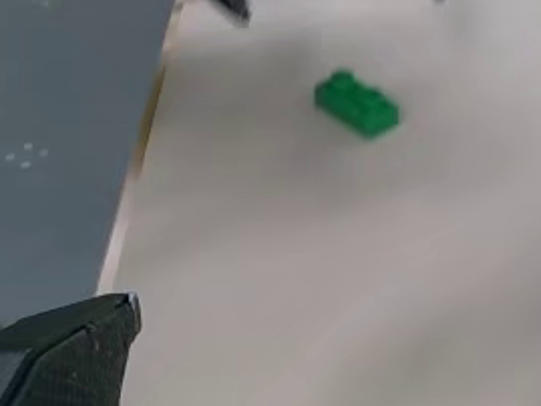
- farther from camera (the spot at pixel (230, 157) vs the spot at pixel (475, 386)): spot at pixel (230, 157)
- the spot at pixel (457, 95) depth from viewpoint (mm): 317
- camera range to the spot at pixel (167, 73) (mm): 337
